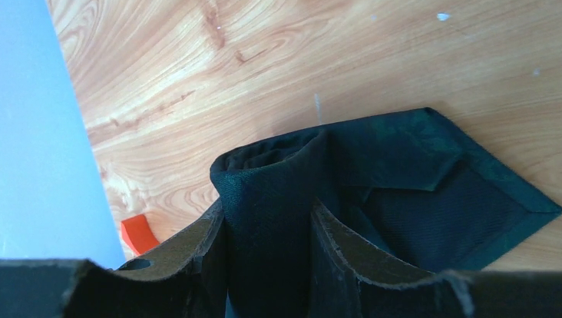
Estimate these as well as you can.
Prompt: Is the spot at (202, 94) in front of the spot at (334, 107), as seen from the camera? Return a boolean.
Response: false

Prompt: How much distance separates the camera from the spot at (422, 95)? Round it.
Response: The range from the camera to the spot at (422, 95) is 0.14 m.

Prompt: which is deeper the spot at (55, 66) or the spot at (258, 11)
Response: Of the spot at (55, 66) and the spot at (258, 11), the one sitting further away is the spot at (55, 66).

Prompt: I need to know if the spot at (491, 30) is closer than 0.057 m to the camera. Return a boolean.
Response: false

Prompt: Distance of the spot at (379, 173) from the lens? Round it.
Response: In camera coordinates, the spot at (379, 173) has a depth of 0.15 m.

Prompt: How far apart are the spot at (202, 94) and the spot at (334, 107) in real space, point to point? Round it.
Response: As the crow flies, the spot at (202, 94) to the spot at (334, 107) is 0.11 m.

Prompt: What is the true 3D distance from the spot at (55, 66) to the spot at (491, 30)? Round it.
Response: The real-world distance between the spot at (55, 66) and the spot at (491, 30) is approximately 0.54 m.

